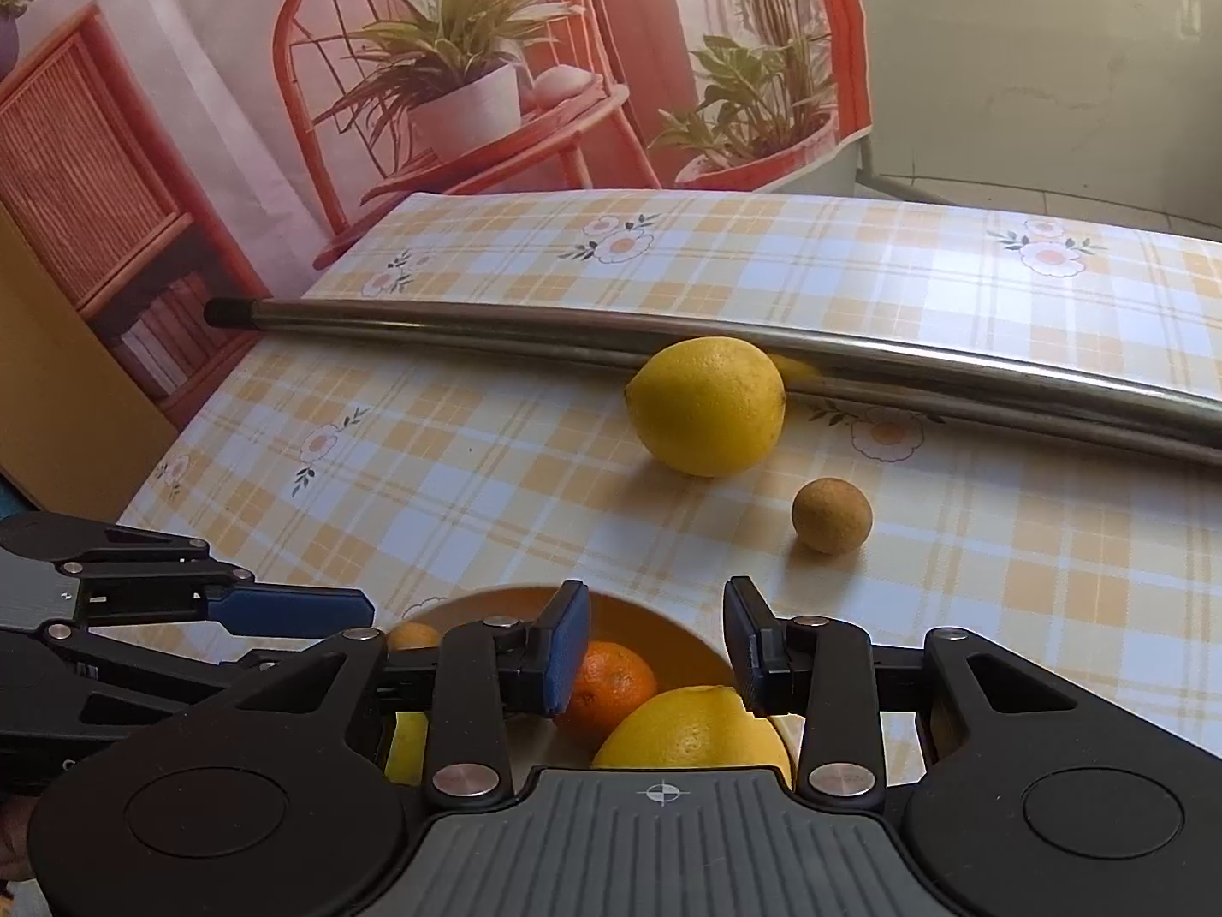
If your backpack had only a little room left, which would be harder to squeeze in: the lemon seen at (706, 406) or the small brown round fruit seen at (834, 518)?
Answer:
the lemon
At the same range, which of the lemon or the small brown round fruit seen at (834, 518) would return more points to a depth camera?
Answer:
the lemon
